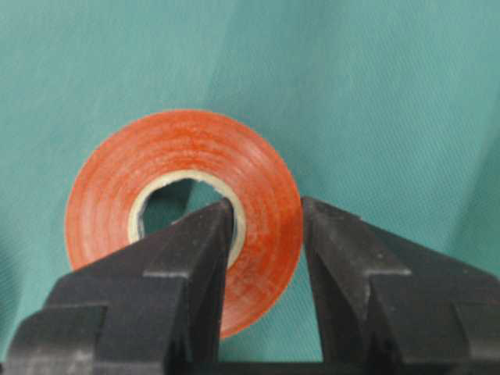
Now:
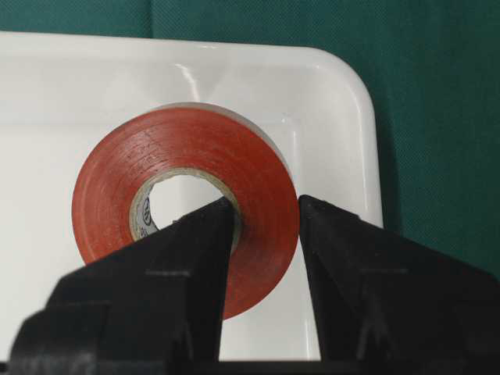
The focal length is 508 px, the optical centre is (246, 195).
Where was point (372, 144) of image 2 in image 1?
out of view
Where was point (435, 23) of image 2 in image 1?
out of view
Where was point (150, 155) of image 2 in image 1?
moved
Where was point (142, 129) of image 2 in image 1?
moved
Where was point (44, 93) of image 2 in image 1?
out of view
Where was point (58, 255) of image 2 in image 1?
out of view
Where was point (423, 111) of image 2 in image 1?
out of view
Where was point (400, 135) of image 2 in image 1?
out of view
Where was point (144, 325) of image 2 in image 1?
on the gripper
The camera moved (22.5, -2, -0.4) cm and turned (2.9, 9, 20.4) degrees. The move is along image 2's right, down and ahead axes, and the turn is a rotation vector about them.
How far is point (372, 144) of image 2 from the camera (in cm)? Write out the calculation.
Match in image 1: out of view, so can't triangulate
Depth by eye ≈ 23.3 cm
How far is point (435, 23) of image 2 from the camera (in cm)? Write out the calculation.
Match in image 1: out of view, so can't triangulate
Depth by eye ≈ 29.4 cm
